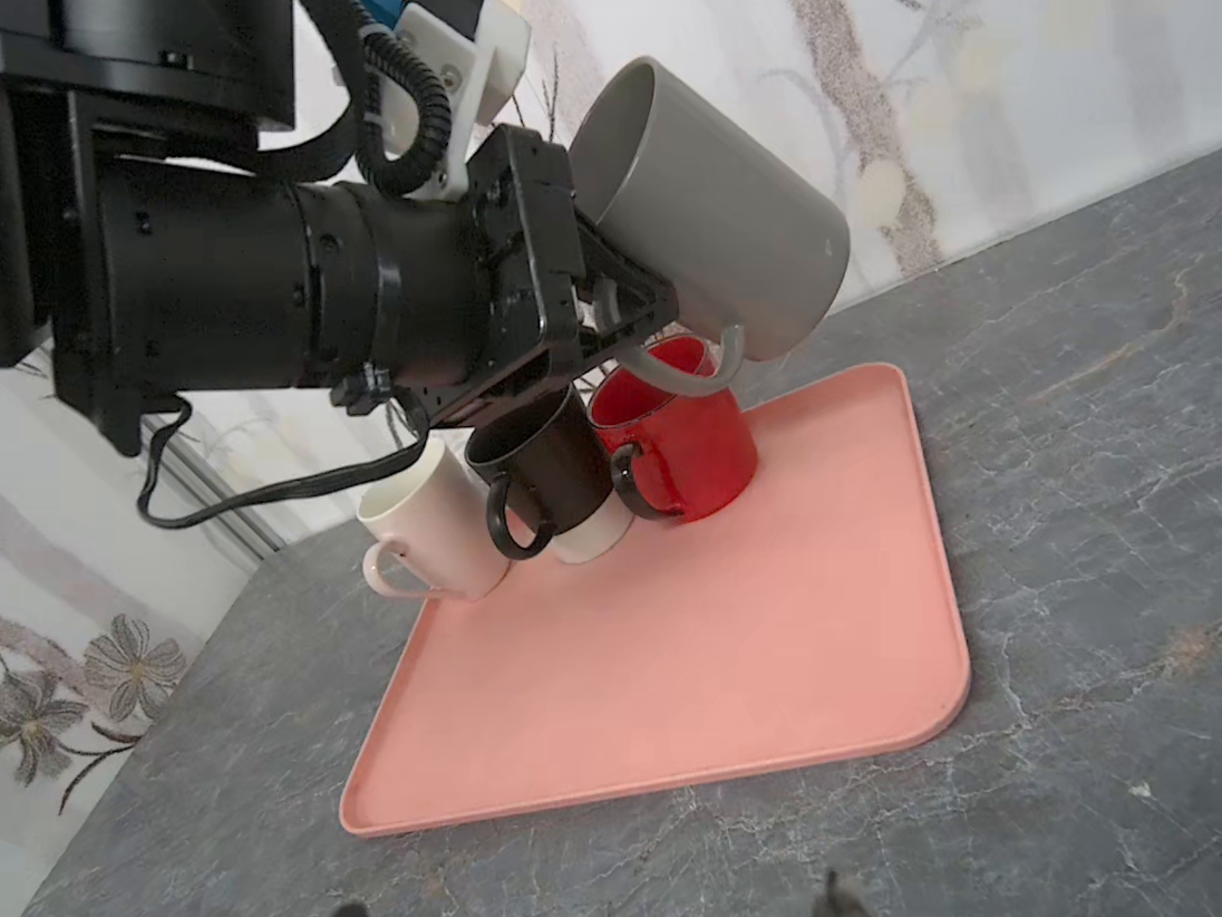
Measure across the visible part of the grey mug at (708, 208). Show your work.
Physical size ≈ 6.4 cm
Endpoints: (656, 273), (761, 145)
Size in the image = √((761 - 656)² + (273 - 145)²) = 166 px
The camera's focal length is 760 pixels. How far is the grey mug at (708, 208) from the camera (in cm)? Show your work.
Distance from the camera = focal length · physical size / size in the image = 760 · 6.4 / 166 = 29.3 cm
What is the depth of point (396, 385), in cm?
24.1
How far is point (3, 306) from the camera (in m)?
0.169
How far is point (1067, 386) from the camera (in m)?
0.404
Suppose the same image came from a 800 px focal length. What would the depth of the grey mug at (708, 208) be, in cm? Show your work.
Distance from the camera = focal length · physical size / size in the image = 800 · 6.4 / 166 = 30.8 cm
